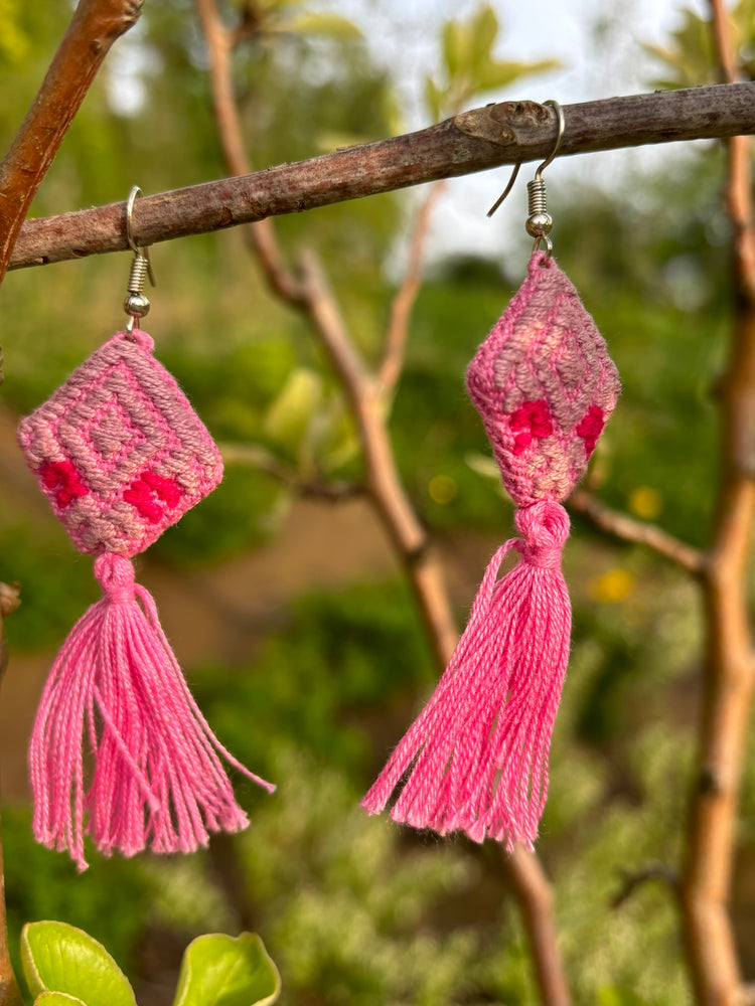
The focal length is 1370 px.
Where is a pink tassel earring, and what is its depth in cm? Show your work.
Pixel: (529, 605)
Endpoints: (468, 831), (559, 107)
Size in pixels = sqrt((559 - 468)^2 + (831 - 107)^2) = 730 px
Actual size ≈ 9.1 cm
Distance from the camera = focal length * actual size / size in pixels = 1370 * 9.1 / 730 = 17.1 cm
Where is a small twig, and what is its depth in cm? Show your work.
Pixel: (406, 295)
Endpoints: (384, 397), (436, 182)
Size in pixels = sqrt((436 - 384)^2 + (397 - 182)^2) = 221 px
Actual size ≈ 5.1 cm
Distance from the camera = focal length * actual size / size in pixels = 1370 * 5.1 / 221 = 31.6 cm
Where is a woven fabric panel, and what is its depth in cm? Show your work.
Pixel: (121, 450)
Endpoints: (115, 335), (125, 554)
Size in pixels = sqrt((125 - 115)^2 + (554 - 335)^2) = 219 px
Actual size ≈ 2.7 cm
Distance from the camera = focal length * actual size / size in pixels = 1370 * 2.7 / 219 = 16.9 cm
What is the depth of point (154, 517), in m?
0.172
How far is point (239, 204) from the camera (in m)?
0.159
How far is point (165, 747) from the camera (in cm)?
17.5
